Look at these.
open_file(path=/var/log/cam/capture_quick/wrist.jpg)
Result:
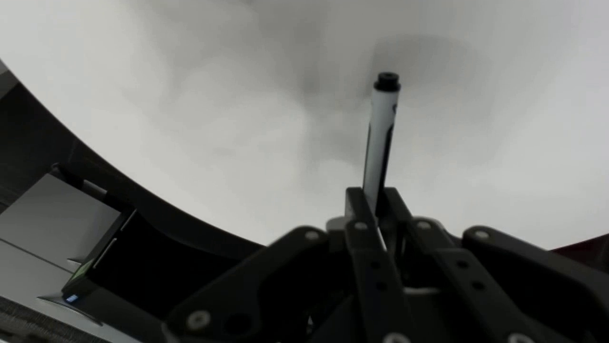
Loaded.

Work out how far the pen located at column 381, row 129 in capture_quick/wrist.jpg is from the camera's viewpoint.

14.9 cm.

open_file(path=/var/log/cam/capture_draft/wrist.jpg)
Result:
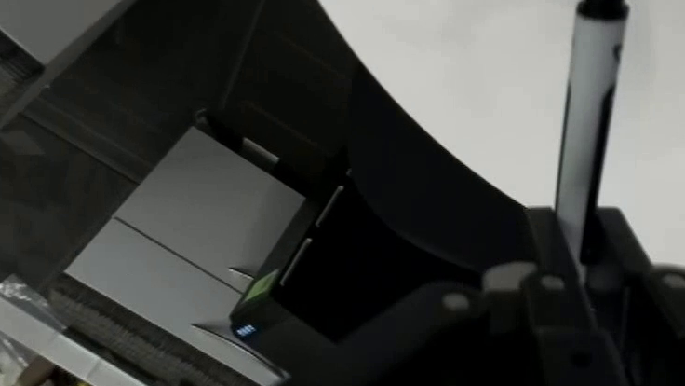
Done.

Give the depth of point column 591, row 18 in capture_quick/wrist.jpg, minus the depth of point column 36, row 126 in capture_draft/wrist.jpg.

-191.0 cm.

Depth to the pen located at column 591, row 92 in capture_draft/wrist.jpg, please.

14.2 cm.

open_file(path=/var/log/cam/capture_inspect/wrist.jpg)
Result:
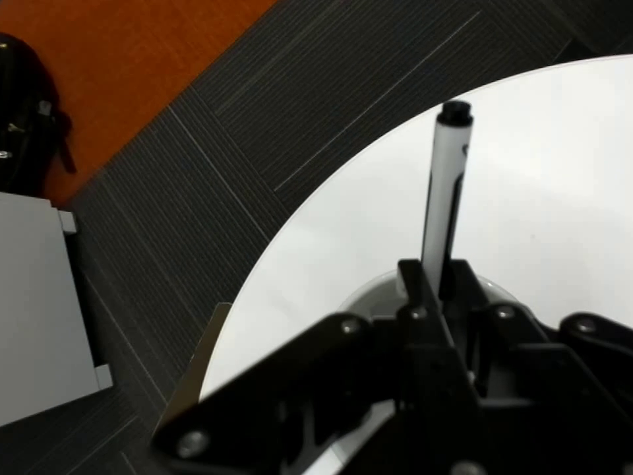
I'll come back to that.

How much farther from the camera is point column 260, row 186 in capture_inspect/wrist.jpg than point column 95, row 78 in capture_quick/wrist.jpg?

82.5 cm.

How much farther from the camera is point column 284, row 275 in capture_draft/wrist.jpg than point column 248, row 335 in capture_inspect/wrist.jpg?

91.1 cm.

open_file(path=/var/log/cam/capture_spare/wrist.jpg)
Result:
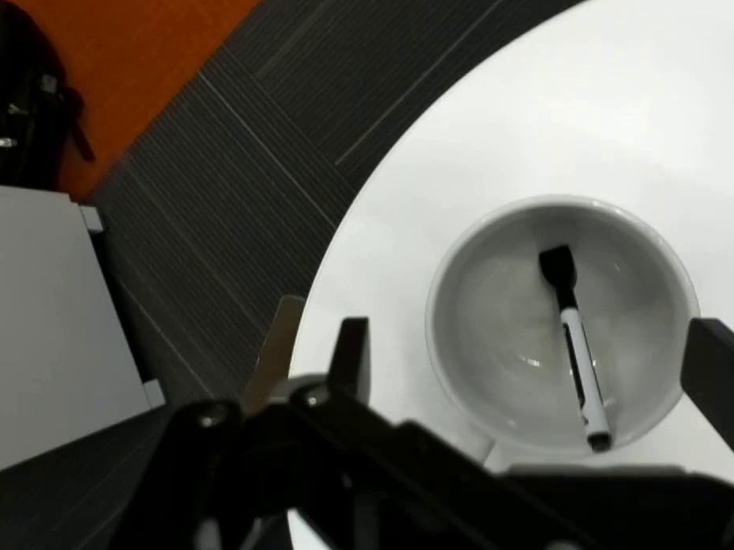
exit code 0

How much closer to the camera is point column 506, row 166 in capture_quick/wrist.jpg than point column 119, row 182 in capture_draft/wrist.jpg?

186.9 cm.

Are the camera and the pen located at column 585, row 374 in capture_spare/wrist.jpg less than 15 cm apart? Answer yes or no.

No.

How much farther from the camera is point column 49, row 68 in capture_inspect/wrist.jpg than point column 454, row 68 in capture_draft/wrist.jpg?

91.0 cm.

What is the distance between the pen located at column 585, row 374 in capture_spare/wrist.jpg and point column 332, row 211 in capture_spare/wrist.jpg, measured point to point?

85.1 cm.

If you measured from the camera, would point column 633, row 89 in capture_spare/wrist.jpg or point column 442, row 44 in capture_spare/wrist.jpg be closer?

Point column 633, row 89 in capture_spare/wrist.jpg.

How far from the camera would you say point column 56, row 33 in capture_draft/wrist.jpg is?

93.6 cm.

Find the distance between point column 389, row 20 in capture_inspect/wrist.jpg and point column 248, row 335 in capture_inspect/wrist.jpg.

90.0 cm.

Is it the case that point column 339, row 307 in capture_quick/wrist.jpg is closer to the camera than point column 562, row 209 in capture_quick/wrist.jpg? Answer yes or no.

Yes.

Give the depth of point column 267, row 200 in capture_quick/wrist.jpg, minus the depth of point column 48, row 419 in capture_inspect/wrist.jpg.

-87.2 cm.

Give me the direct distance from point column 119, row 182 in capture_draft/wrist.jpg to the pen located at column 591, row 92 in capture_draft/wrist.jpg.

211.3 cm.

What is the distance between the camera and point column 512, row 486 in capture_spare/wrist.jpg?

8.2 cm.

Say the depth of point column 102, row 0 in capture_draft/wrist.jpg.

98.5 cm.

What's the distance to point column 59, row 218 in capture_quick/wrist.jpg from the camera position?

129.1 cm.

